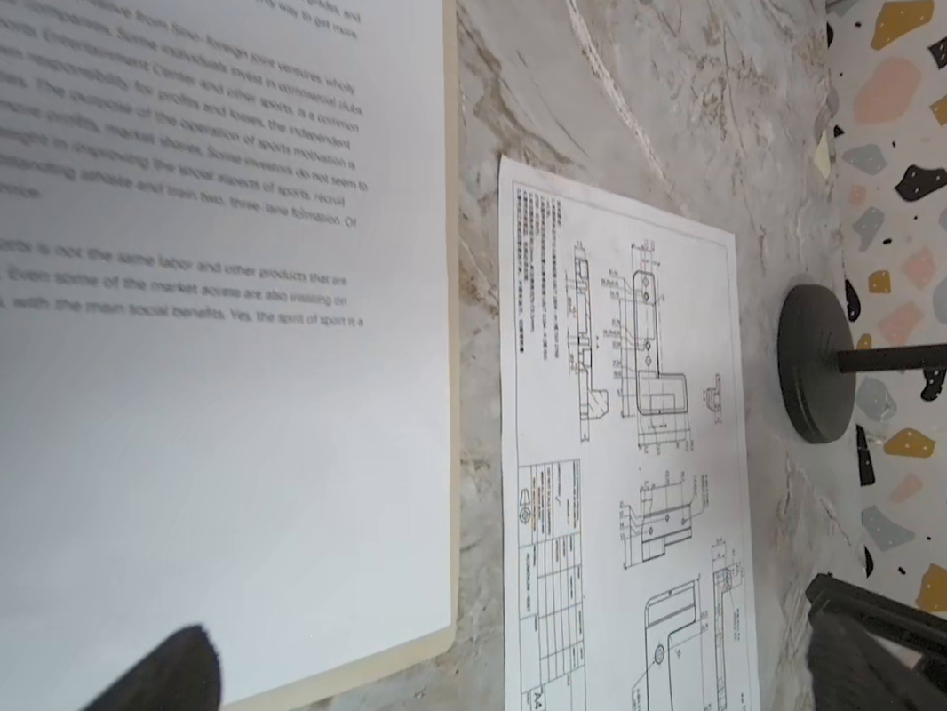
- From fingertips to the drawing sheet at pixel (630, 633), what's the distance? Roughly is fine. Write numbers in words.
- twenty-two centimetres
